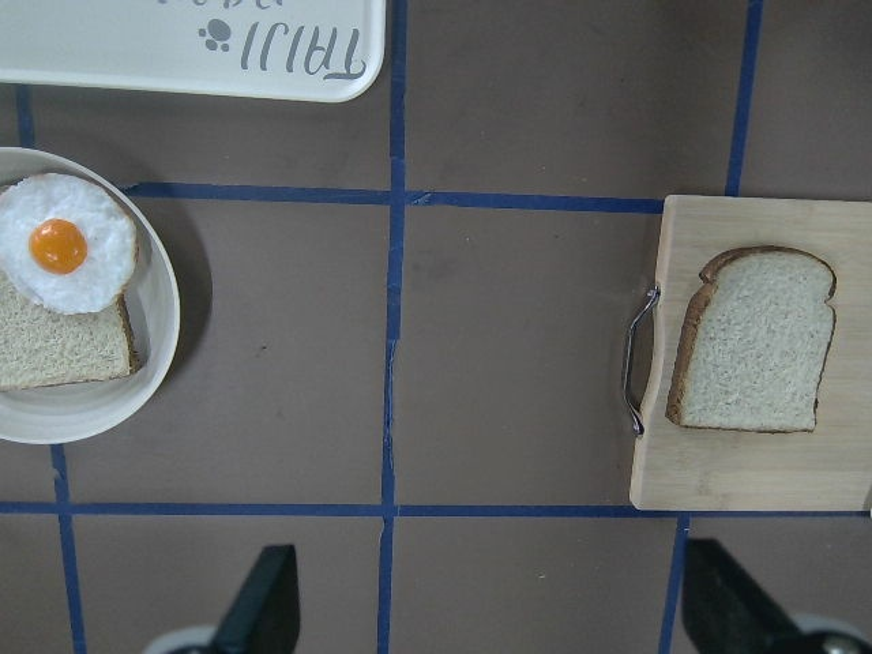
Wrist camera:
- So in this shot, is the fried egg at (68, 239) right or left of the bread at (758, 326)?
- left
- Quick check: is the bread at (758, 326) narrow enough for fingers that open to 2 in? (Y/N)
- N
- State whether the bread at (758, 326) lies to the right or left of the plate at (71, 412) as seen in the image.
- right
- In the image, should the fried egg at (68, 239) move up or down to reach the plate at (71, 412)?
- down
